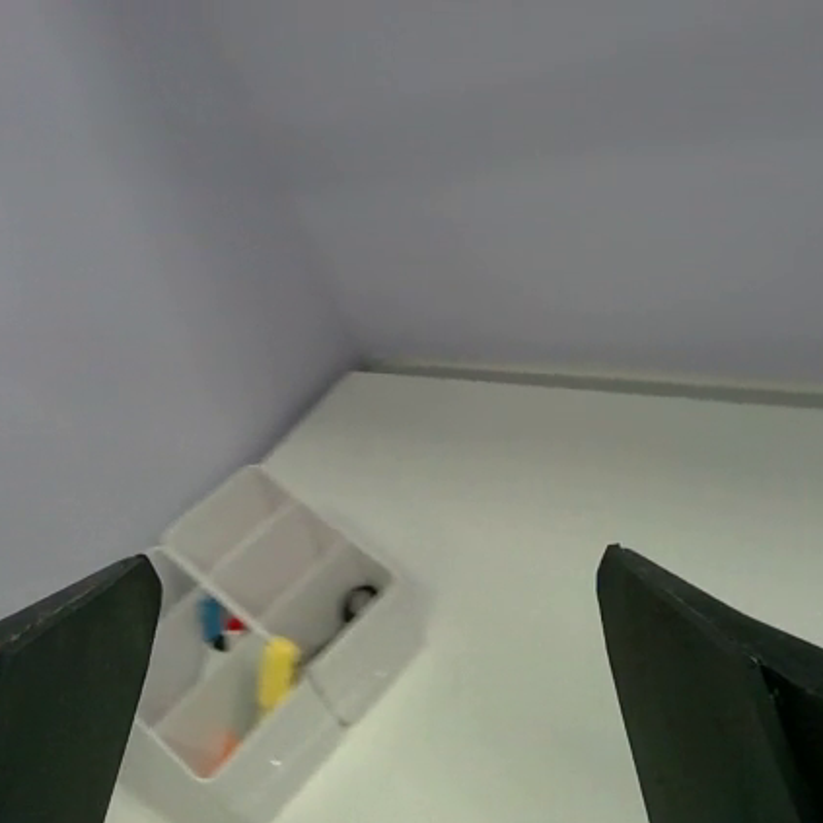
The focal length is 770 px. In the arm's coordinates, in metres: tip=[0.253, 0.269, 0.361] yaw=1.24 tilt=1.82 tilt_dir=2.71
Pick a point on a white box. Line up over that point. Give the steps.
White box: pixel (337, 715)
Going straight down, the gripper lands: below the picture
Error right in the picture ≈ -0.165 m
Error up in the picture ≈ 0.232 m
Picture right, in the arm's axes = (cos(yaw), sin(yaw)) = (cos(1.24), sin(1.24)) = (0.325, 0.946)
Picture up, in the arm's axes = (-sin(yaw), cos(yaw)) = (-0.946, 0.325)
Move = error right × picture right + error up × picture up = -0.165 × (0.325, 0.946) + 0.232 × (-0.946, 0.325) = (-0.273, -0.081) m
New position = tip + move = (0.253, 0.269) + (-0.273, -0.081) = (-0.020, 0.188) m
Length of the move = √((-0.273)² + (-0.081)²) = 0.285 m
Lined up before the move (within 0.02 m)? 0.285 ≥ 0.02, so no
